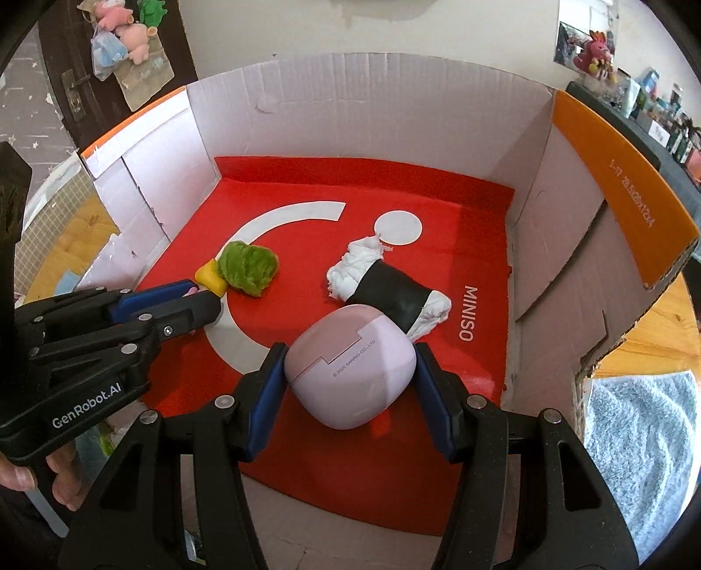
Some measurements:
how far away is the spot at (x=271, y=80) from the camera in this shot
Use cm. I'd say 15.0cm.
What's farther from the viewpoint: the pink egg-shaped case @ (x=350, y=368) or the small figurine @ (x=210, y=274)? Probably the small figurine.
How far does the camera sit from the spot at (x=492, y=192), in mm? I'd estimate 161mm.
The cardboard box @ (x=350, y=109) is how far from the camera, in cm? Around 15.6cm.
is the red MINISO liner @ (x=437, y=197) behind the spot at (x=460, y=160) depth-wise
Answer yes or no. Yes.
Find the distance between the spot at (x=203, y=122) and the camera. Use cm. The camera is 18.5cm from the spot at (x=203, y=122).
